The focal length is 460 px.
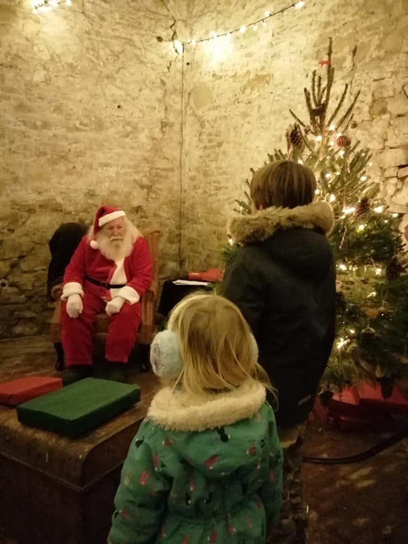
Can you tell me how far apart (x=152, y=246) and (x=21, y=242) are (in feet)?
5.10

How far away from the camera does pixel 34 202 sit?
4.89 meters

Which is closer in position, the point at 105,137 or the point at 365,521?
the point at 365,521

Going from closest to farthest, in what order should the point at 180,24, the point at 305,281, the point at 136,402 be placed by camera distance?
the point at 305,281 → the point at 136,402 → the point at 180,24

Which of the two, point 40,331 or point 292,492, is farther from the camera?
point 40,331

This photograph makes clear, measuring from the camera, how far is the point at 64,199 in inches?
200

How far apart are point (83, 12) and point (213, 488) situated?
17.3ft

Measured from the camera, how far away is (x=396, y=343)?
2939 mm

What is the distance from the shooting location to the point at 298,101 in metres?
4.67

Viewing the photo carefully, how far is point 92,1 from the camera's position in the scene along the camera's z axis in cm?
505

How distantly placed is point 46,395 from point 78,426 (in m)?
0.33

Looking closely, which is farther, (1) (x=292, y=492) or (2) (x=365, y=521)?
(2) (x=365, y=521)

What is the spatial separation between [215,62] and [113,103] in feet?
4.34

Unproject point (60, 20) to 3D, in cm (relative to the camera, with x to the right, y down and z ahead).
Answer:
(-151, -266, 482)

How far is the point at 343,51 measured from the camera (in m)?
4.27

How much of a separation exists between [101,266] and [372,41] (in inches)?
122

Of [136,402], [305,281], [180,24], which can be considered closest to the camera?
[305,281]

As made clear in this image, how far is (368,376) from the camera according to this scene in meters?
3.12

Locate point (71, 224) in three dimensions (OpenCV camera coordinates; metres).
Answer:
(-1.32, -0.47, 4.53)

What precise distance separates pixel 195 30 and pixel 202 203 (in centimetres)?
212

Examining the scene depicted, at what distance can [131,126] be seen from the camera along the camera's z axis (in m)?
5.48

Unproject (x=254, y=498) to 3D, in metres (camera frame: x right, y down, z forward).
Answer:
(0.15, 0.65, 1.31)

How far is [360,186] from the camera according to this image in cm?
319
